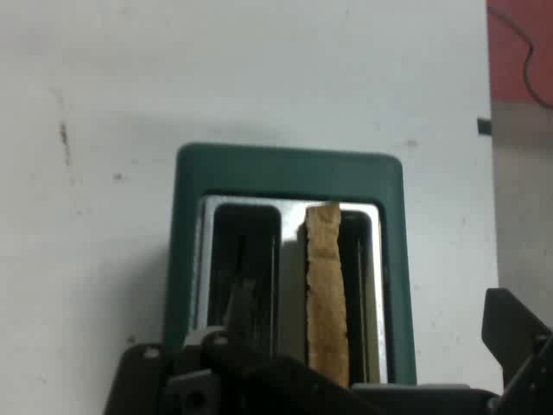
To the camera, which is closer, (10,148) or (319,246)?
(319,246)

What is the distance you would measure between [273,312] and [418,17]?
15.22 inches

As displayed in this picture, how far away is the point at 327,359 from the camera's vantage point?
0.201 meters

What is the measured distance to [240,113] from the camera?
1.546 ft

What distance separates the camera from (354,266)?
11.11 inches

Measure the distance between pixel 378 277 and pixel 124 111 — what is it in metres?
0.295

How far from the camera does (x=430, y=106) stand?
0.492 metres

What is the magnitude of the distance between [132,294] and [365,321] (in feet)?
0.688

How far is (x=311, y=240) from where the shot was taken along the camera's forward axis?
222 mm

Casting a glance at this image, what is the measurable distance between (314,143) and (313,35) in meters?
0.117

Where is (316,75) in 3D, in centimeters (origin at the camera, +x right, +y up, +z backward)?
(3.7, 12.4, -49.3)

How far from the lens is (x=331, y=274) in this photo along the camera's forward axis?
0.699ft

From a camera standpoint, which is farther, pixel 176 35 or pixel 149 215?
pixel 176 35

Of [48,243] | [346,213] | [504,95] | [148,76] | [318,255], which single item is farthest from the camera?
[504,95]

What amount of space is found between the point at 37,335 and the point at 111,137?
16.9 cm

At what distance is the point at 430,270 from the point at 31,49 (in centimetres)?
40.0

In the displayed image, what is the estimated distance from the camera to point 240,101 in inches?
18.72

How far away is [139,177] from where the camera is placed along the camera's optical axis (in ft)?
1.444

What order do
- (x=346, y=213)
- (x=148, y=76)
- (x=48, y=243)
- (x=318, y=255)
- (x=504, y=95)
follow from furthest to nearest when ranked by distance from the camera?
(x=504, y=95), (x=148, y=76), (x=48, y=243), (x=346, y=213), (x=318, y=255)

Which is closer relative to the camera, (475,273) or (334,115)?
(475,273)

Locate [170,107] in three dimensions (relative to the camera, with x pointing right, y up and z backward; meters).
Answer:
(-0.095, 0.088, -0.467)

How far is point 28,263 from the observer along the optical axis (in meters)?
0.406

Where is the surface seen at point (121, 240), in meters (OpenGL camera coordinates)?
(-0.125, -0.027, -0.420)
